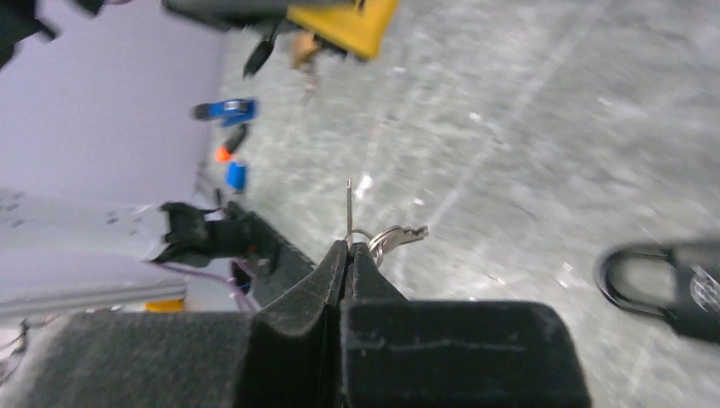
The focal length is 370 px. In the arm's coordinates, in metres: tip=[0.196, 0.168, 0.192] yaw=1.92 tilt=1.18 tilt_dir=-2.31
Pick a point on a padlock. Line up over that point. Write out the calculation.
Padlock: at (691, 314)
Spot straight below the gripper: (547, 241)
Error right in the image ≈ 0.083 m
Error up in the image ≈ -0.036 m
Image right, in the arm's axes = (cos(yaw), sin(yaw)) = (cos(1.92), sin(1.92)) = (-0.342, 0.940)
Image up, in the arm's axes = (-sin(yaw), cos(yaw)) = (-0.940, -0.342)
Move = error right * image right + error up * image up = 0.083 * (-0.342, 0.940) + (-0.036) * (-0.940, -0.342) = (0.005, 0.090) m
Target = tip + move = (0.196, 0.168) + (0.005, 0.090) = (0.201, 0.258) m
Length of the move = sqrt(0.005^2 + 0.090^2) = 0.090 m
Lined up to begin with (within 0.02 m)? 0.090 >= 0.02, so no
